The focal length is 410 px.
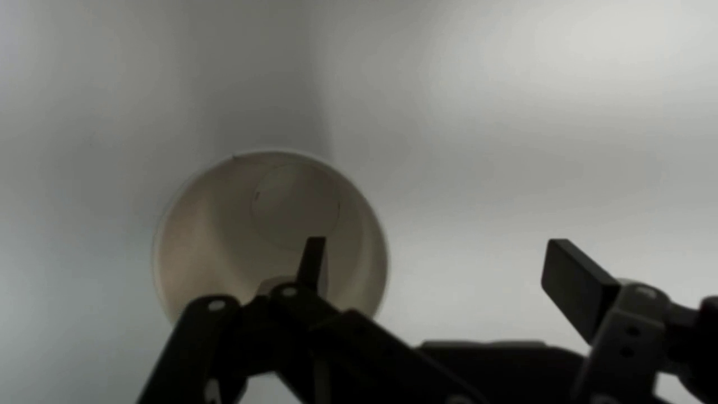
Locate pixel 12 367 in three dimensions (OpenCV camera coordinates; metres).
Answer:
(-0.236, 0.111, 0.279)

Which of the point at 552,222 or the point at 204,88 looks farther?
the point at 552,222

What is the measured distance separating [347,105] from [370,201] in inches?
2.61

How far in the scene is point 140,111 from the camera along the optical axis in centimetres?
25.9

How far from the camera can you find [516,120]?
284 mm

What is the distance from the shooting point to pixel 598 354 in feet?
0.28

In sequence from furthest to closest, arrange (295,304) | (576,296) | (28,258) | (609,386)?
1. (28,258)
2. (576,296)
3. (295,304)
4. (609,386)

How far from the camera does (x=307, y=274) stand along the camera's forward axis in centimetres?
12.8

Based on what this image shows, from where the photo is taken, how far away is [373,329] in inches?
3.66

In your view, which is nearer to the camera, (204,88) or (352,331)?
(352,331)

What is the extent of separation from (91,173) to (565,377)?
0.929 feet

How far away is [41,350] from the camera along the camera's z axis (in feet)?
0.92

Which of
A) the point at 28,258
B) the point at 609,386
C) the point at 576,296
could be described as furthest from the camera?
the point at 28,258

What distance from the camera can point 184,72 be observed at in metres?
0.26

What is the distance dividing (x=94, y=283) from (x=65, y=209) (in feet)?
0.17

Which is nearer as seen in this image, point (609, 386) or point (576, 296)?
point (609, 386)

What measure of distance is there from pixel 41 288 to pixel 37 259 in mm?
20

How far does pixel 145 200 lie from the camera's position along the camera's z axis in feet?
0.88

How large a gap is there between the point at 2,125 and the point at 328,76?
0.20 m

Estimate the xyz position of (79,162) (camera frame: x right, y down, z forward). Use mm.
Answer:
(-178, -26, 260)

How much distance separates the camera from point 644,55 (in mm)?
285

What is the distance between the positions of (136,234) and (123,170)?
0.04m

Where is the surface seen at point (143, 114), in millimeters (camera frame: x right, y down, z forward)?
(-137, -56, 259)
